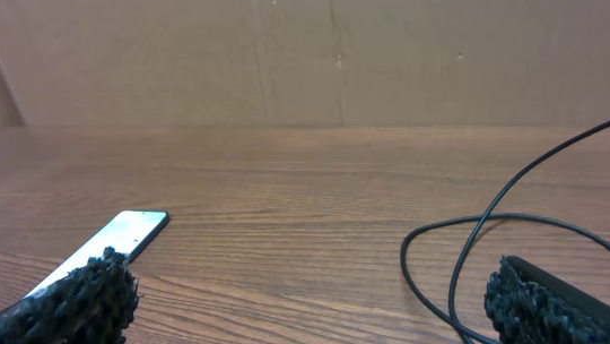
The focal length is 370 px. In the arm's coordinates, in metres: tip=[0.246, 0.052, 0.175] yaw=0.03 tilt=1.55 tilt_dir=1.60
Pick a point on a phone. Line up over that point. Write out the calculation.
Phone: at (133, 229)
Spot straight below the gripper: below the image
Offset right in the image ≈ -0.246 m
Offset up in the image ≈ 0.272 m
Image right, in the arm's axes = (cos(yaw), sin(yaw)) = (cos(0.03), sin(0.03)) = (1.000, 0.030)
Image up, in the arm's axes = (-sin(yaw), cos(yaw)) = (-0.030, 1.000)
Move = offset right × image right + offset up × image up = -0.246 × (1.000, 0.030) + 0.272 × (-0.030, 1.000) = (-0.254, 0.265) m
Goal = tip + move = (0.246, 0.052) + (-0.254, 0.265) = (-0.008, 0.317) m
Length of the move = √((-0.254)² + 0.265²) = 0.367 m
Lined up to begin with (within 0.02 m)? 0.367 ≥ 0.02, so no
